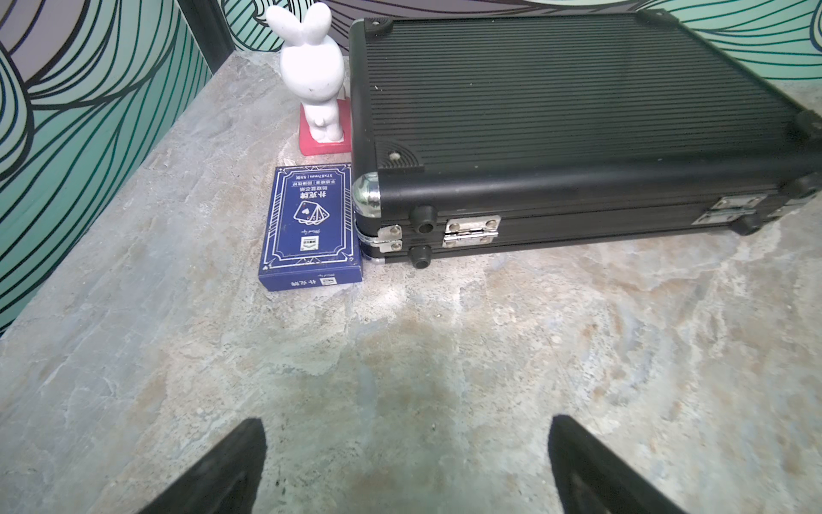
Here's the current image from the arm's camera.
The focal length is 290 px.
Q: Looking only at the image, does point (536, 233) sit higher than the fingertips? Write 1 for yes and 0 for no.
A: 1
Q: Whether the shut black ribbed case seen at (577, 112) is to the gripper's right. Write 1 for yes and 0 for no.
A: 1
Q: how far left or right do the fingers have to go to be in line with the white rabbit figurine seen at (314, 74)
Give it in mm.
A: 62 mm left
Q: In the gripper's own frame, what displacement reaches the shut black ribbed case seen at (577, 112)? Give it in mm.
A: 109 mm right, 85 mm up and 140 mm forward
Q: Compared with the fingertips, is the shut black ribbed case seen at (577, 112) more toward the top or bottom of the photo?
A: top
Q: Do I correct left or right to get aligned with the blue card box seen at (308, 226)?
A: left
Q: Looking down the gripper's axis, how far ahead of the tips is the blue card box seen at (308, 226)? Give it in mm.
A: 121 mm
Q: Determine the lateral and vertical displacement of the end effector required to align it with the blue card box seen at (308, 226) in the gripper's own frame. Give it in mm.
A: 65 mm left and 20 mm up
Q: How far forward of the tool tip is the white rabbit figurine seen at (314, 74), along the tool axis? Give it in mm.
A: 166 mm
